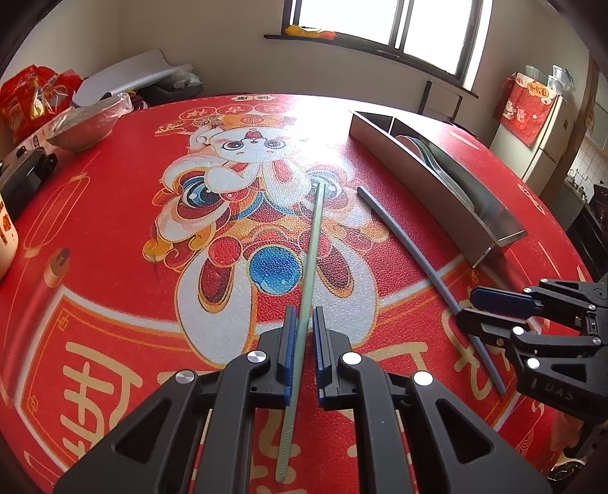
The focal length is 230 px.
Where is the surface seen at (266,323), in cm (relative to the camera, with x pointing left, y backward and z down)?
(2.1, -12.8, 4.0)

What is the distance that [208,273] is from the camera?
145 millimetres

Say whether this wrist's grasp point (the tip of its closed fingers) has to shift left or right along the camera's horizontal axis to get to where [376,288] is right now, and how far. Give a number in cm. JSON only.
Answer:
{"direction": "right", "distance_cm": 5.0}

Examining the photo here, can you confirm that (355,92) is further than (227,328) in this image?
Yes

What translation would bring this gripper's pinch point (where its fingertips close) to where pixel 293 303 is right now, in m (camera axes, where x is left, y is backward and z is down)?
(0.005, -0.008, -0.005)

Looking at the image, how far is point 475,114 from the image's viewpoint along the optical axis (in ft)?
4.028

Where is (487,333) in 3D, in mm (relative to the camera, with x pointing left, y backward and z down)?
(-113, -103, 49)

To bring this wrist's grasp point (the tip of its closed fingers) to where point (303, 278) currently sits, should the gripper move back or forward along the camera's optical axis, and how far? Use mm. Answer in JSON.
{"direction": "forward", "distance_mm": 20}

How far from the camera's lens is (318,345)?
0.091m

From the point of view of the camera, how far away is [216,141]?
0.882 ft

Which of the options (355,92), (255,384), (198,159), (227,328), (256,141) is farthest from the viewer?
(355,92)

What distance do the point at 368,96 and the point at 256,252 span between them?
1397 mm

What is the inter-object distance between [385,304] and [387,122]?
32.5 centimetres

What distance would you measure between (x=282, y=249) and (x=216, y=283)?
0.170 feet

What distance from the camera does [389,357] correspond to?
12.1cm

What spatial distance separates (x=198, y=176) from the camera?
21.3 cm

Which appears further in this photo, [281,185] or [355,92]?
[355,92]

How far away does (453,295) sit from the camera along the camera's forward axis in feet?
0.506

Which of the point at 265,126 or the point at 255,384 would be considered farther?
the point at 265,126

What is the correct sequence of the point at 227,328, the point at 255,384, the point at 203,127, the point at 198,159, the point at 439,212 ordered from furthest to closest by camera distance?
the point at 203,127, the point at 198,159, the point at 439,212, the point at 227,328, the point at 255,384

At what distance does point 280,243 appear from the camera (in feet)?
0.550

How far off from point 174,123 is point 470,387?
506 millimetres

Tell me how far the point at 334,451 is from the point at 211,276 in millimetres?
127

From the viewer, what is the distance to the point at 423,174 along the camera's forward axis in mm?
209

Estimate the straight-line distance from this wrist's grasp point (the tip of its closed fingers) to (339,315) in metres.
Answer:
0.023

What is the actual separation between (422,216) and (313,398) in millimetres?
194

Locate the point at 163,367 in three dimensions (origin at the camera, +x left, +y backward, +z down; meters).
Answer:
(0.076, -0.101, 0.063)
